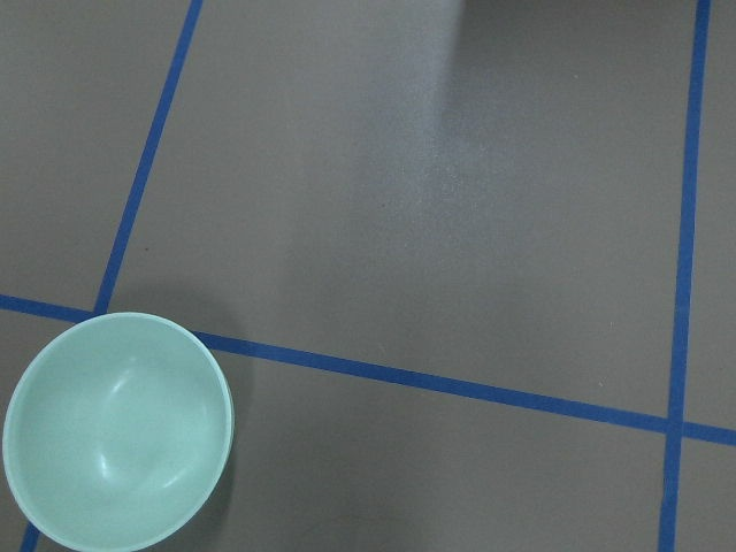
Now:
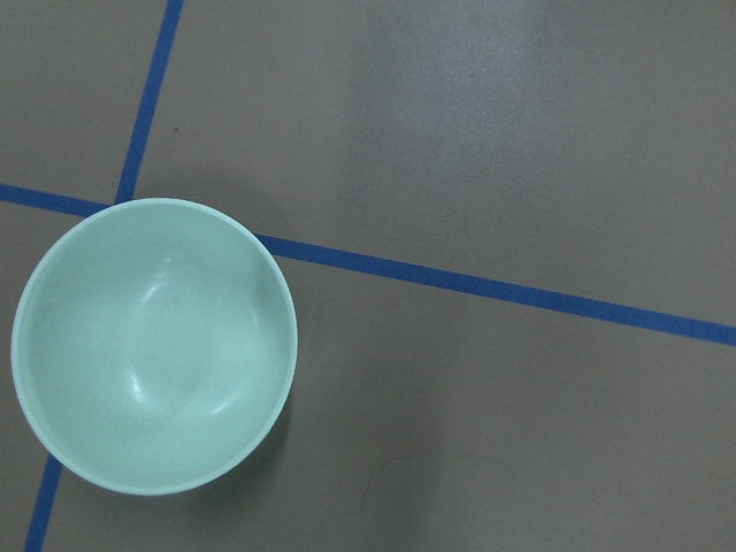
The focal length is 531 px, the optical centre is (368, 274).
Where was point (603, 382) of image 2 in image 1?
[492, 456]
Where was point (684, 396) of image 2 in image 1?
[560, 467]
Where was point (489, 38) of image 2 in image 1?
[398, 175]
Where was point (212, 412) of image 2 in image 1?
[166, 486]
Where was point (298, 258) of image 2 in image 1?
[242, 353]
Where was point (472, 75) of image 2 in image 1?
[385, 204]
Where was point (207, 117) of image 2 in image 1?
[173, 238]
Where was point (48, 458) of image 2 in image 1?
[28, 527]
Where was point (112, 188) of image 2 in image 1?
[92, 296]
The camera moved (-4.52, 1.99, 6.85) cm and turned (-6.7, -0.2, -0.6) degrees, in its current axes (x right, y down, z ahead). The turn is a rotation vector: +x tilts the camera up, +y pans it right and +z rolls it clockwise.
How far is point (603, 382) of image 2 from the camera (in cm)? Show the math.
In image 1: (492, 456)
Lens distortion: small
Corrected for the turn = (492, 456) rotated by (6.7, 0.2, 0.6) degrees = (488, 390)
Disparity in x = 488 - 603 = -115 px
Pixels from centre = 488 - 368 = 120 px
Depth = (focal length * move right - pixels from centre * move ahead) / disparity = (531 * (-4.52) - 120 * 6.85) / (-115) = (-2400.12 - 822) / (-115) = -3222.12 / (-115) = 28.0 cm
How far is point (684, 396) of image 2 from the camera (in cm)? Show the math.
In image 1: (560, 467)
Lens distortion: small
Corrected for the turn = (560, 467) rotated by (6.7, 0.2, 0.6) degrees = (554, 401)
Disparity in x = 554 - 684 = -130 px
Pixels from centre = 554 - 368 = 186 px
Depth = (focal length * move right - pixels from centre * move ahead) / disparity = (531 * (-4.52) - 186 * 6.85) / (-130) = (-2400.12 - 1274.1) / (-130) = -3674.22 / (-130) = 28.3 cm
